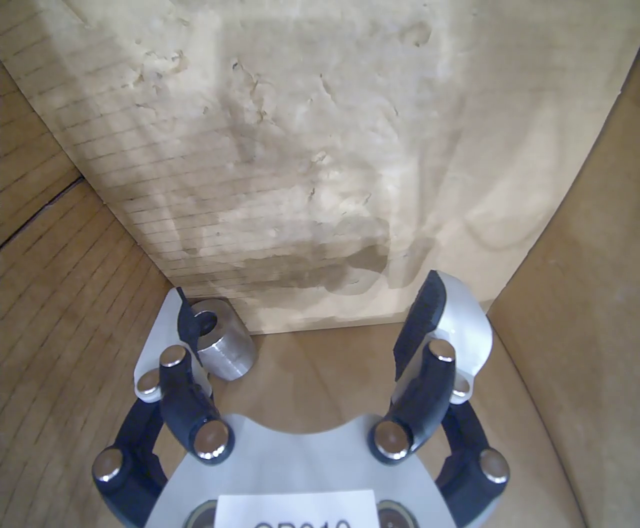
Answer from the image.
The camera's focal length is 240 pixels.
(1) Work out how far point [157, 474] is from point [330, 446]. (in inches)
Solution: 2.1 inches
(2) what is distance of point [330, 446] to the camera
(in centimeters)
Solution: 6.2 centimeters
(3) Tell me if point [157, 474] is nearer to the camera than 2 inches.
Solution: No
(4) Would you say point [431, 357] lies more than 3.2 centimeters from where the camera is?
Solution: Yes
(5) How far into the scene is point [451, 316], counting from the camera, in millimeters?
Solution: 84 millimeters
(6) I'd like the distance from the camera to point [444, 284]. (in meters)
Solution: 0.092 meters
